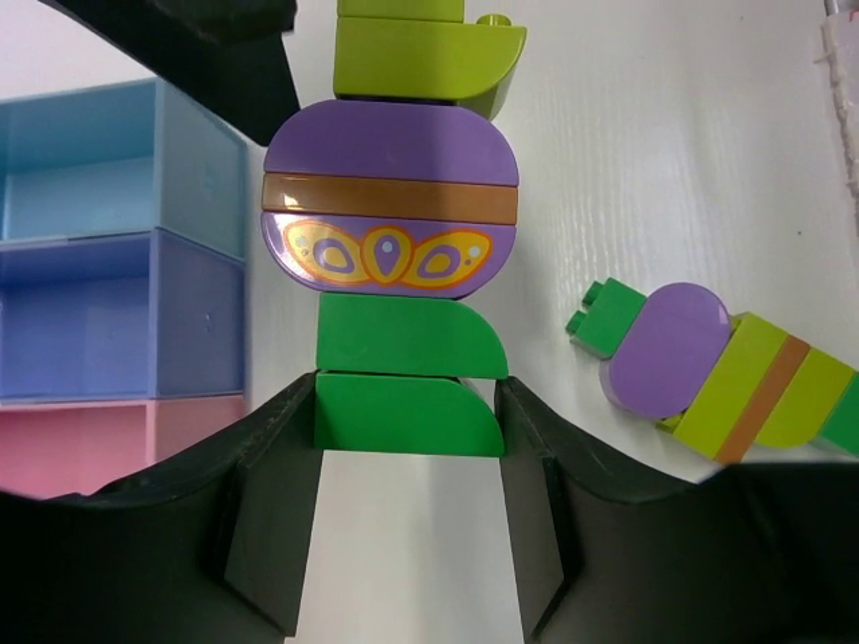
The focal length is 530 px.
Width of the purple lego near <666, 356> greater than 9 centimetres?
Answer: no
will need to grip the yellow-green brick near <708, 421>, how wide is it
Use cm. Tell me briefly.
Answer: About 1.9 centimetres, judging by the image.
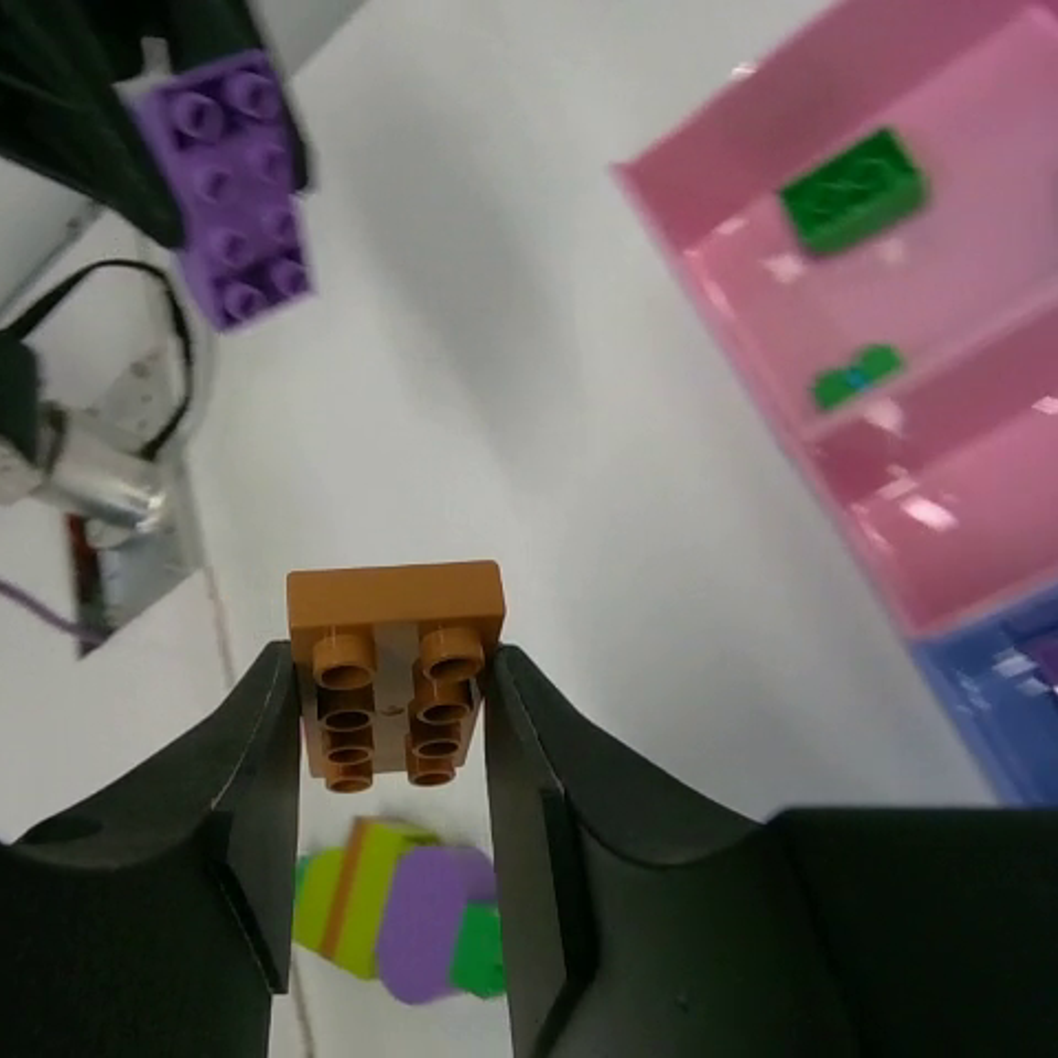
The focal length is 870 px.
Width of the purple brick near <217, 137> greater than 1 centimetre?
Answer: yes
